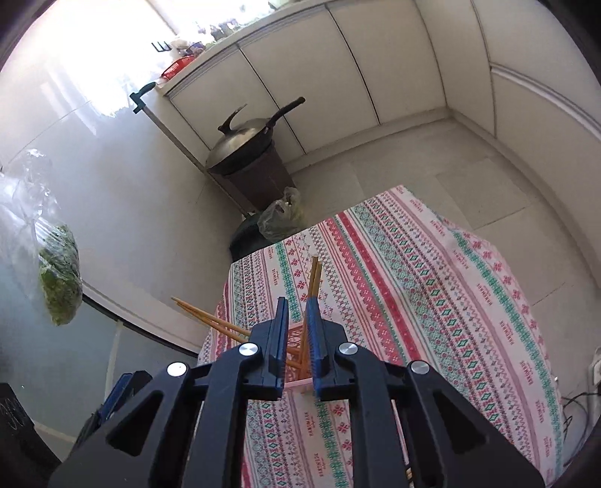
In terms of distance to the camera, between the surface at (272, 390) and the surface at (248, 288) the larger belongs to the surface at (248, 288).
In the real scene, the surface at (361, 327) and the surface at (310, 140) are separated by 37 inches, point to point.
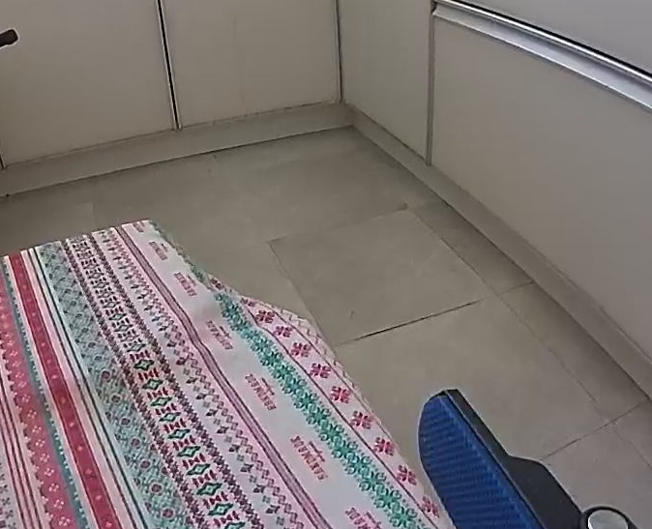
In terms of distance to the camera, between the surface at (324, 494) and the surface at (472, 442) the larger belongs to the surface at (324, 494).
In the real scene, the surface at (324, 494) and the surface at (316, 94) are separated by 45 inches, point to point.
